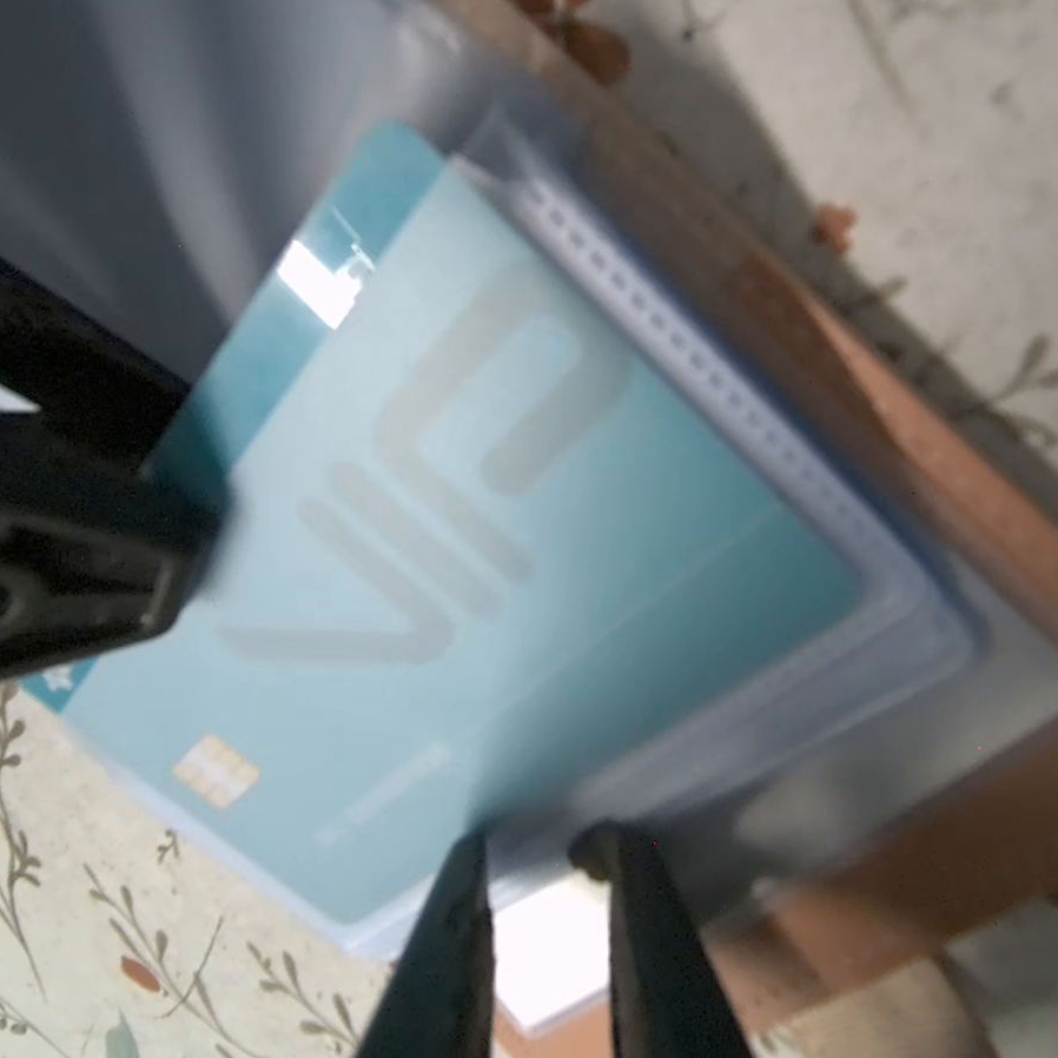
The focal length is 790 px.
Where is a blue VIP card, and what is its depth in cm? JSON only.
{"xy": [515, 569], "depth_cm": 7.7}
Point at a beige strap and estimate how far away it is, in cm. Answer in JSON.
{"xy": [899, 1050], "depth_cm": 8.8}
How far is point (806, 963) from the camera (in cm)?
8.9
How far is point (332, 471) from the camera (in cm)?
7.8
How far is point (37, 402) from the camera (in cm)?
8.5
